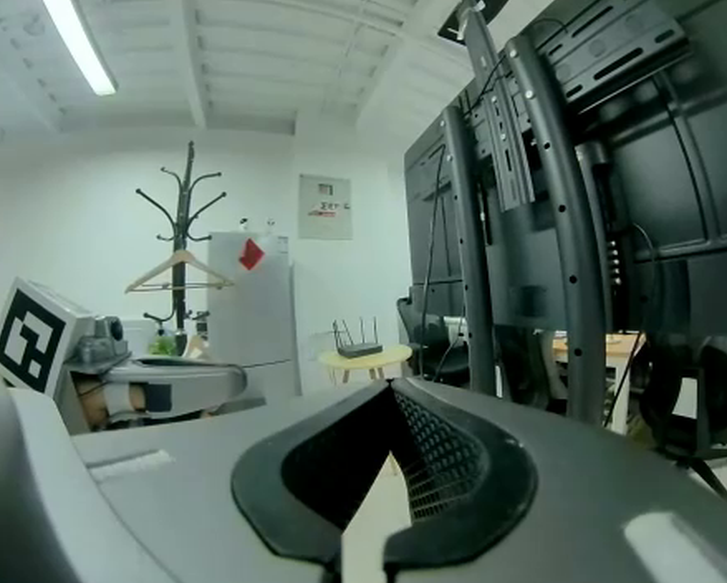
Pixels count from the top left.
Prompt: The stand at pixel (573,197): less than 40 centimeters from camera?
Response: yes

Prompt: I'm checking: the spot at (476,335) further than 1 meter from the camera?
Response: no

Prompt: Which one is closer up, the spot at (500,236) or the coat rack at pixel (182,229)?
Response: Should be the spot at (500,236).

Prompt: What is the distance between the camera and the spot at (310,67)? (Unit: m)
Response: Looks like 1.551 meters.

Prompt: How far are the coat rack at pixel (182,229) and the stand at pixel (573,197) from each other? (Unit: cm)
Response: It comes to 118.2 centimeters.

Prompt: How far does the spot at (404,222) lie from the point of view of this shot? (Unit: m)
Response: Its depth is about 2.400 meters.

